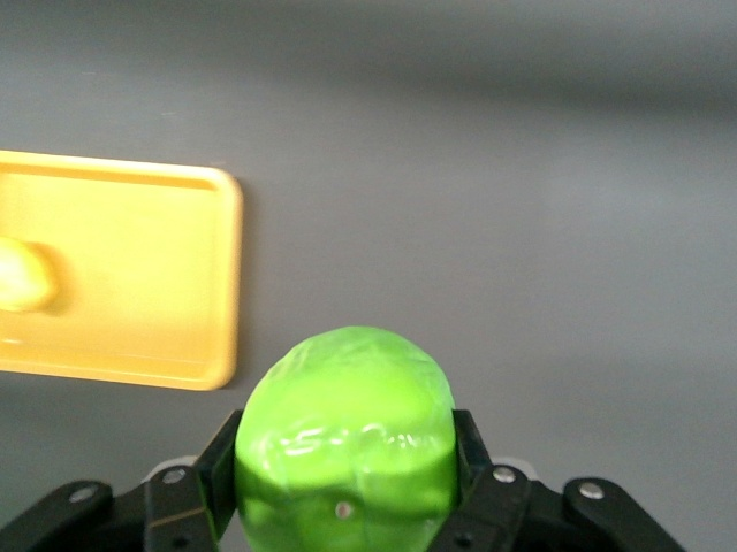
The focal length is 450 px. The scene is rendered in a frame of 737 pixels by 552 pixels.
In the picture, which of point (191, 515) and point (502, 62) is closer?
point (191, 515)

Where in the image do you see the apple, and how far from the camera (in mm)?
(346,431), 119 mm

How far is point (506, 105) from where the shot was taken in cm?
50.7

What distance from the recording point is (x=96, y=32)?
0.510m

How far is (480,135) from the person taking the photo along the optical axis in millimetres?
512

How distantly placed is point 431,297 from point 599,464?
30.5 cm

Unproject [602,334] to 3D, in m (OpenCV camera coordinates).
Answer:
(0.281, 0.069, 0.538)

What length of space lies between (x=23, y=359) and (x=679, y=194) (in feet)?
2.676

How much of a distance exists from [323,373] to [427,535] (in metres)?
0.053

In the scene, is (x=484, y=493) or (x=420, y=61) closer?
(x=484, y=493)

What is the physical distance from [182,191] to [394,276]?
0.272 meters

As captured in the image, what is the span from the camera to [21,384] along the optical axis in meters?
0.569

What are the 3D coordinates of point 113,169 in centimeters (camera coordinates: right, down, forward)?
(-29.3, -12.3, 50.2)

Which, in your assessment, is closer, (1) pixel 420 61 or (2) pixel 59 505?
(2) pixel 59 505

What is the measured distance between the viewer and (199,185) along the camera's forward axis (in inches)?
20.31

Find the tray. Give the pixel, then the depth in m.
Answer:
(173,288), 0.544 m

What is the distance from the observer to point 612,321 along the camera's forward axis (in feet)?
1.757

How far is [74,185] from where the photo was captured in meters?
0.531

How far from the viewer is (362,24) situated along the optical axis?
1.643 ft
